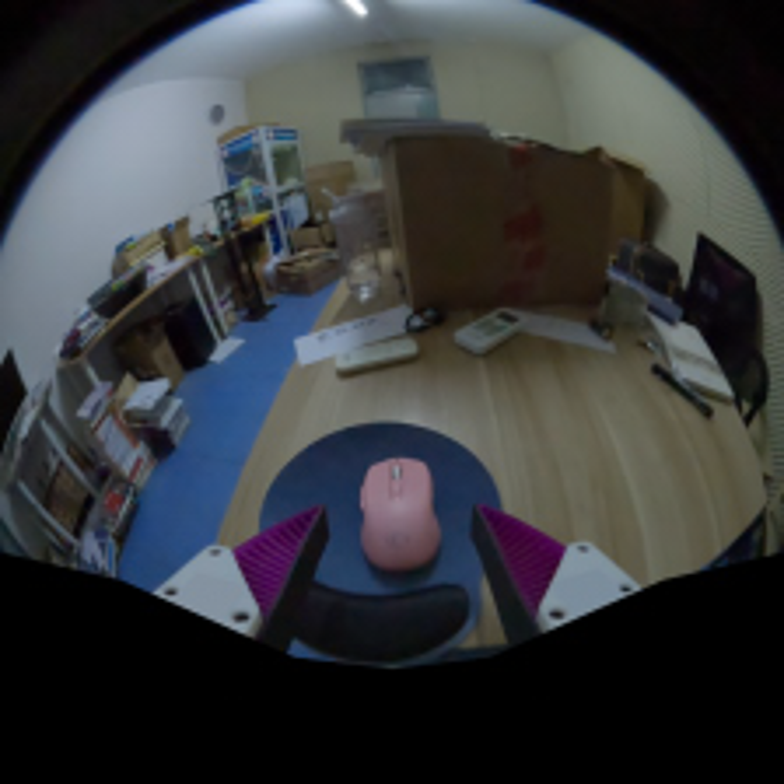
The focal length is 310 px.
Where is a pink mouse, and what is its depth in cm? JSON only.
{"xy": [400, 533], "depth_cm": 21.2}
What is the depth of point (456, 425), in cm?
33.6
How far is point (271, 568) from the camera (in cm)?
9.1
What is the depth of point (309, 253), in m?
2.647
